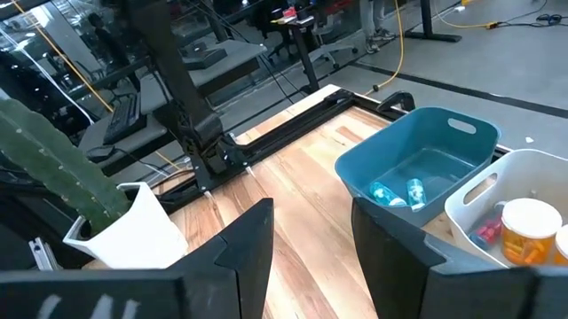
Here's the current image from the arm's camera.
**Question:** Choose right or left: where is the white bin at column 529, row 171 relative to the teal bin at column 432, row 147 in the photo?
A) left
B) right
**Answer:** B)

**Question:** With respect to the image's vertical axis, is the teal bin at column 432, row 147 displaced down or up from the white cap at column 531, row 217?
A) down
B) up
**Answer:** B)

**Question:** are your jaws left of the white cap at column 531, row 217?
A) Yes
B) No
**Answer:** A)

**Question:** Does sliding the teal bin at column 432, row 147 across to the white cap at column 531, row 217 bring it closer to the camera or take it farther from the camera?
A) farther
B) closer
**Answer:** B)

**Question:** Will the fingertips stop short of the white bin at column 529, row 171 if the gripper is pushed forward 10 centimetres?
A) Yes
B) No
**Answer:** A)

